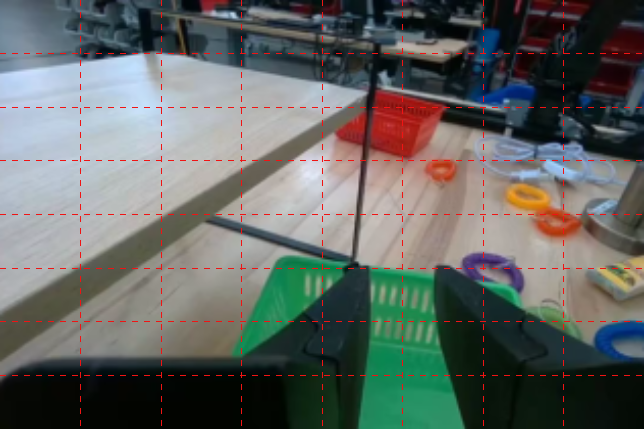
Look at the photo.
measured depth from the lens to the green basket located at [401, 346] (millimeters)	270
